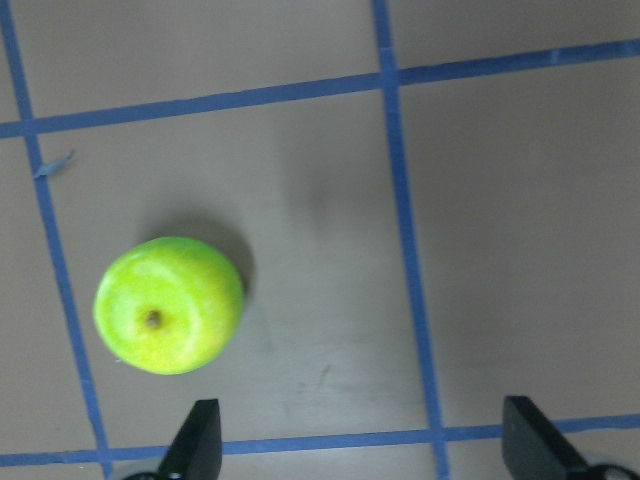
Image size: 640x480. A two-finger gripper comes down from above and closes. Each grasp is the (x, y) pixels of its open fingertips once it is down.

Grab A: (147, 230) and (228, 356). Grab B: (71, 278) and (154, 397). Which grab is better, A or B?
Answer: A

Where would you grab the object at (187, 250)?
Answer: [[156, 228], [215, 364]]

